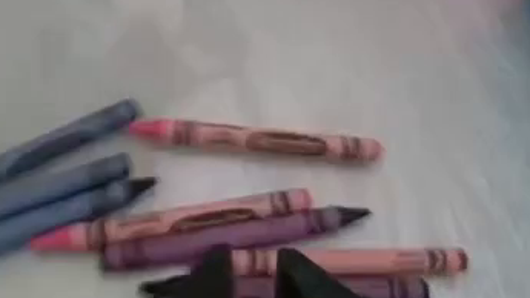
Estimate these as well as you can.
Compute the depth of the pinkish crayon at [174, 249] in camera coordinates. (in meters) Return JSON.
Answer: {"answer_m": 0.164}
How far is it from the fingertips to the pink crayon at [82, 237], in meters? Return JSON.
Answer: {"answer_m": 0.074}
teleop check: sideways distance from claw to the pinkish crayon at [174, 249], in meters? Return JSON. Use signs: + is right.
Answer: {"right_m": -0.022}
